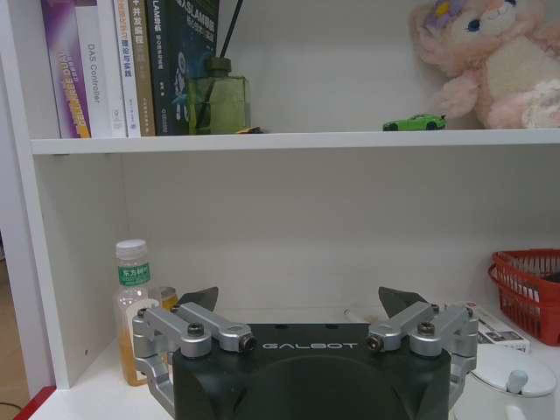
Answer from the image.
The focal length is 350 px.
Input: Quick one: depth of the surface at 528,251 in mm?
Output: About 684 millimetres.
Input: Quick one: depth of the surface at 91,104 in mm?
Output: About 464 millimetres.
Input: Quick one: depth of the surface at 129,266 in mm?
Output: About 467 millimetres.
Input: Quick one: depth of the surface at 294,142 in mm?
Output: About 419 millimetres.
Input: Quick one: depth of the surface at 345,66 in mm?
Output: About 627 millimetres.
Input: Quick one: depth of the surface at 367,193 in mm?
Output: About 672 millimetres.
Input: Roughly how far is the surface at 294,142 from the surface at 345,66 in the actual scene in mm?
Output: Close to 295 millimetres.
